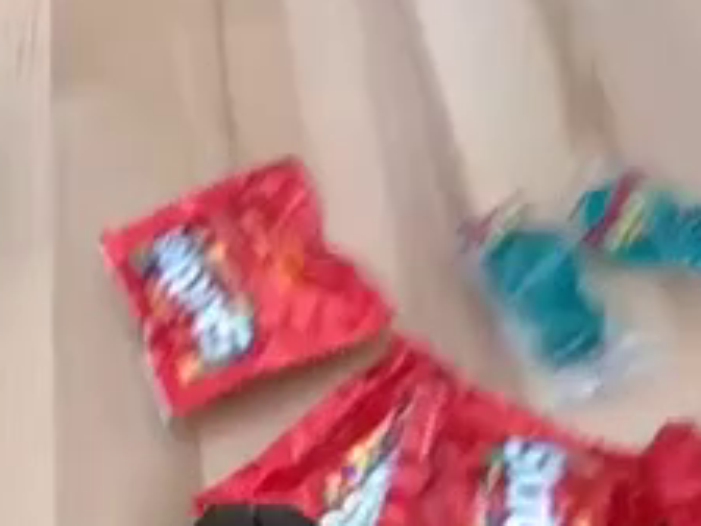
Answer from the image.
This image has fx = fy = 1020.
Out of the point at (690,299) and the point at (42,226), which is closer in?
The point at (690,299).
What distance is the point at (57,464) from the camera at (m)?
0.300 meters.
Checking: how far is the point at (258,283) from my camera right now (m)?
0.316 meters.
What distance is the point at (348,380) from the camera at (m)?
0.296 meters.
